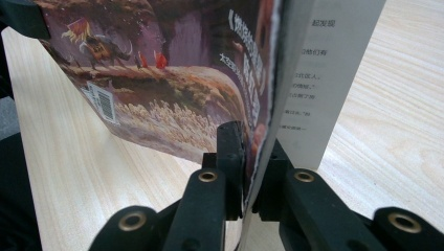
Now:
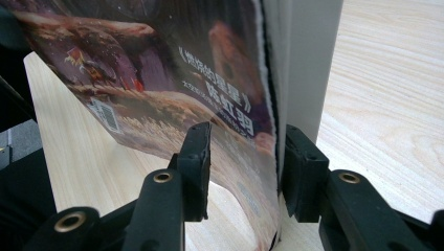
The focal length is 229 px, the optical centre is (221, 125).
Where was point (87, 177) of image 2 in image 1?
[71, 171]
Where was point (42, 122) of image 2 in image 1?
[21, 105]
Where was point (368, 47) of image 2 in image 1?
[377, 51]
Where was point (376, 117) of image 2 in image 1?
[384, 127]
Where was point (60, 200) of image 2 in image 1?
[39, 196]
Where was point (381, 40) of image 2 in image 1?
[391, 45]
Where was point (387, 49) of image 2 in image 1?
[397, 55]
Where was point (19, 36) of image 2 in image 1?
moved
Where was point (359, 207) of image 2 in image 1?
on the gripper
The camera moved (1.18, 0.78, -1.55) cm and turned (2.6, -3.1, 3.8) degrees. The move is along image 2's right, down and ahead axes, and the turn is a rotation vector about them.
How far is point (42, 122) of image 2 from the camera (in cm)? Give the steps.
Same point in image 1: (21, 105)
Lens distortion: small
Without the rotation = (21, 105) rotated by (-2.6, 3.1, -3.8) degrees = (42, 128)
Parallax in y = 128 - 122 = 6 px, too small to triangulate
Depth by eye ≈ 28.5 cm
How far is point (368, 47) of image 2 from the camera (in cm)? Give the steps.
Same point in image 1: (377, 51)
Lens distortion: small
Without the rotation = (377, 51) rotated by (-2.6, 3.1, -3.8) degrees = (388, 49)
Parallax in x = 388 - 368 = 20 px
Pixels from centre = 388 - 221 = 167 px
Depth = (focal length * move right - pixels from centre * move ahead) / parallax = (229 * 1.18 - 167 * (-1.55)) / 20 = (270.22 - (-258.85)) / 20 = 529.07 / 20 = 26.5 cm
